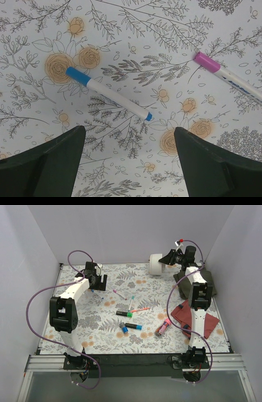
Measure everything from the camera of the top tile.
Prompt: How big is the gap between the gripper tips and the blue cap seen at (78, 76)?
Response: Approximately 4.3 in

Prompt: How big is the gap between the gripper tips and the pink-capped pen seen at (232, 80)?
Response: Approximately 5.9 in

